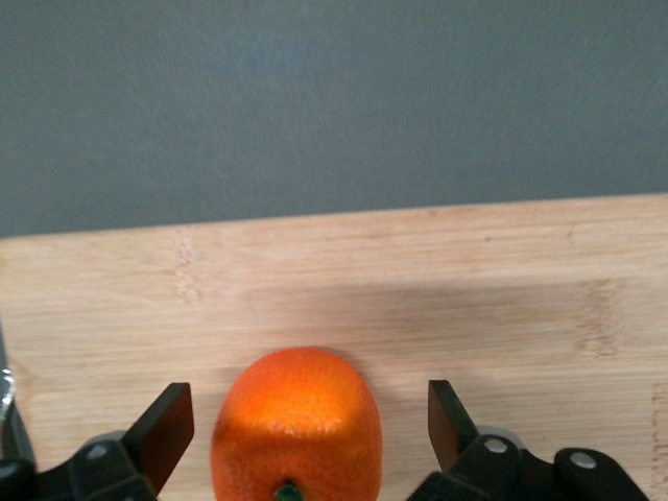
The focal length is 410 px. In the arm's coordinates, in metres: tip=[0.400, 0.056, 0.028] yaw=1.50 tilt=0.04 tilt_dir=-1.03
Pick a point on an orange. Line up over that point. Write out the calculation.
Orange: at (297, 437)
Spot straight below the gripper: (311, 407)
Gap right in the picture ≈ -0.001 m
Gap up in the picture ≈ 0.005 m (measured parallel to the ground, though from here the point appears below the landing spot)
Picture right, in the arm's axes = (cos(yaw), sin(yaw)) = (cos(1.50), sin(1.50)) = (0.071, 0.997)
Picture up, in the arm's axes = (-sin(yaw), cos(yaw)) = (-0.997, 0.071)
Move = gap right · picture right + gap up · picture up = -0.001 · (0.071, 0.997) + 0.005 · (-0.997, 0.071) = (-0.005, -0.001) m
Goal = tip + move = (0.400, 0.056) + (-0.005, -0.001) = (0.395, 0.055) m
Distance to move = √((-0.005)² + (-0.001)²) = 0.005 m
Lined up before the move (within 0.02 m)? 0.005 < 0.02, so yes
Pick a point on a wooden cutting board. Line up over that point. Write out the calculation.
Wooden cutting board: at (532, 303)
Spot straight below the gripper: (311, 407)
Gap right in the picture ≈ 0.097 m
Gap up in the picture ≈ 0.037 m
Picture right, in the arm's axes = (cos(yaw), sin(yaw)) = (cos(1.50), sin(1.50)) = (0.071, 0.997)
Picture up, in the arm's axes = (-sin(yaw), cos(yaw)) = (-0.997, 0.071)
Move = gap right · picture right + gap up · picture up = 0.097 · (0.071, 0.997) + 0.037 · (-0.997, 0.071) = (-0.030, 0.099) m
Goal = tip + move = (0.400, 0.056) + (-0.030, 0.099) = (0.370, 0.155) m
Distance to move = √((-0.030)² + 0.099²) = 0.103 m
Lined up before the move (within 0.02 m)? 0.103 ≥ 0.02, so no
